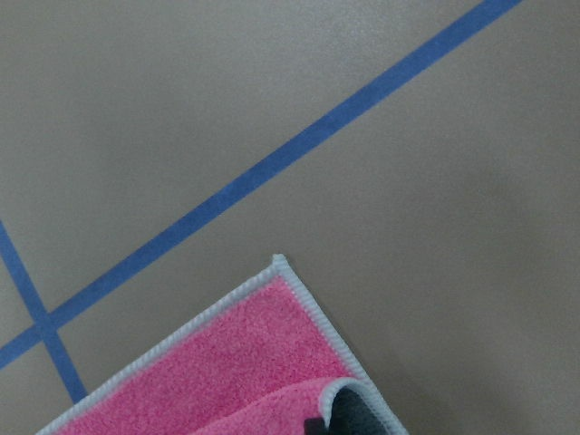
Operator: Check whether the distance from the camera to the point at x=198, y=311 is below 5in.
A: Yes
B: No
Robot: B
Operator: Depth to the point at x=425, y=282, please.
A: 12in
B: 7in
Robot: B
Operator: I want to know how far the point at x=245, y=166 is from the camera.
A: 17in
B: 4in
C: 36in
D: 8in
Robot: D
